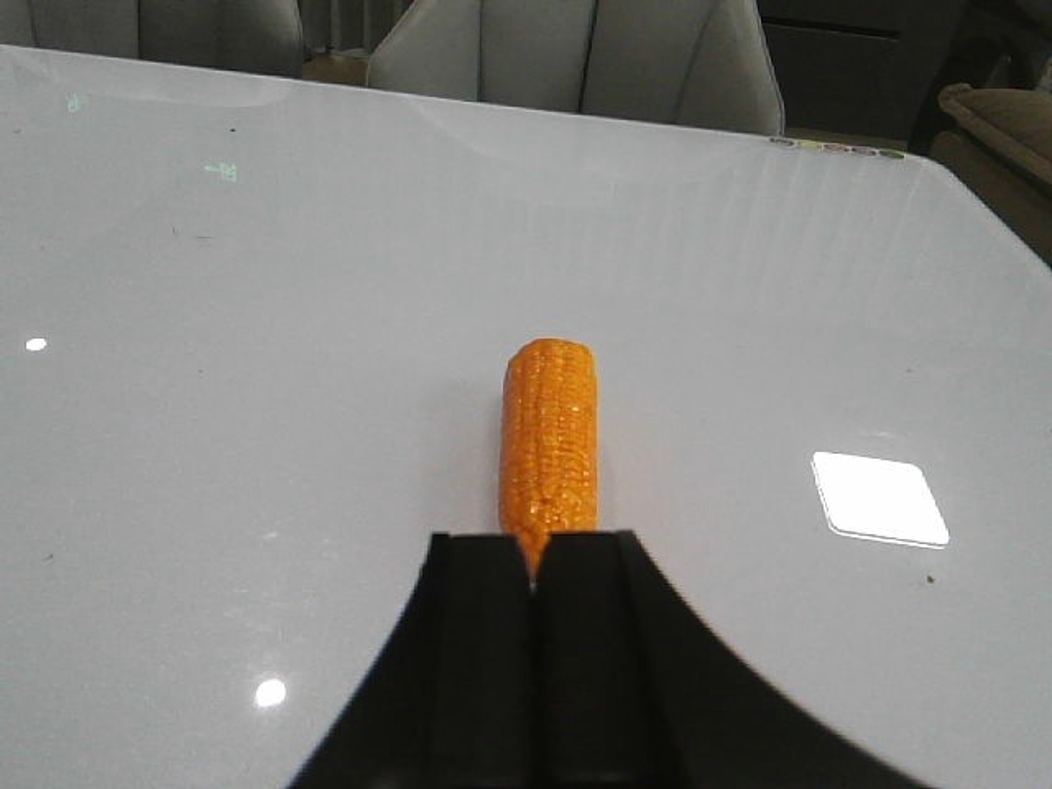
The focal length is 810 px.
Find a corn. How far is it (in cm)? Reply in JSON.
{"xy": [551, 434], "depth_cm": 32.7}
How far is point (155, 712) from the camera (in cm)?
25.7
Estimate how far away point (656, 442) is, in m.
0.396
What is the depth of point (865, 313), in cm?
53.4
